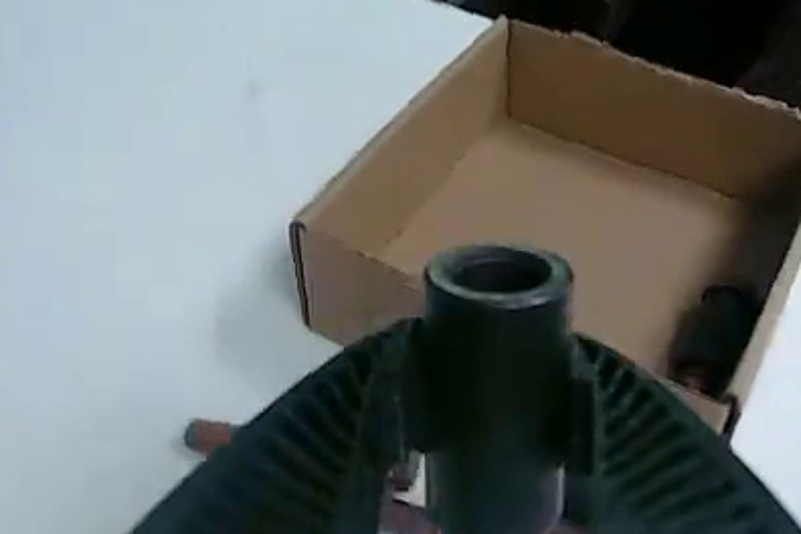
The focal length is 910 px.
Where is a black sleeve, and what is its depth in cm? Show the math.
Pixel: (496, 381)
Endpoints: (401, 397), (591, 397)
Span in the image = 591 − 401 = 190 px
True span ≈ 2.6 cm
Depth = focal length × true span / span in the image = 910 × 2.6 / 190 = 12.5 cm
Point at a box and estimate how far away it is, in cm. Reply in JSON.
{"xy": [387, 237], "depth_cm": 35.7}
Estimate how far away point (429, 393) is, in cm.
12.9
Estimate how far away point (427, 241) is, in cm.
36.7
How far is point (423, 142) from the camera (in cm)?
36.1
